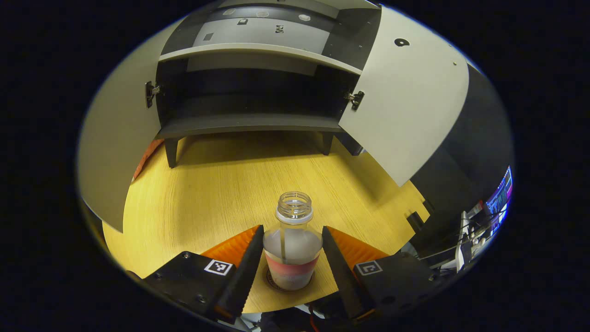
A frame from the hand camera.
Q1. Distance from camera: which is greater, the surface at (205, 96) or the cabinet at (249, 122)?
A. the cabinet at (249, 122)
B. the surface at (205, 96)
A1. B

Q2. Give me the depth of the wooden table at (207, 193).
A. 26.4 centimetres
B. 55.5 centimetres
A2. A

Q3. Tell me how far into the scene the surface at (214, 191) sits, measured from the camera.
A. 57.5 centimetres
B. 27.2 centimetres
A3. B

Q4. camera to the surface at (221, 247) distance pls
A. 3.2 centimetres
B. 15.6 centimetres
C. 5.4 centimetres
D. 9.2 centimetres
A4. D

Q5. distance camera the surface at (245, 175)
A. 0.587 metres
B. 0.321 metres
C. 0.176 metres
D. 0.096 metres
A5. B

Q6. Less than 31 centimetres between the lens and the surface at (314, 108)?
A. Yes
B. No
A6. B

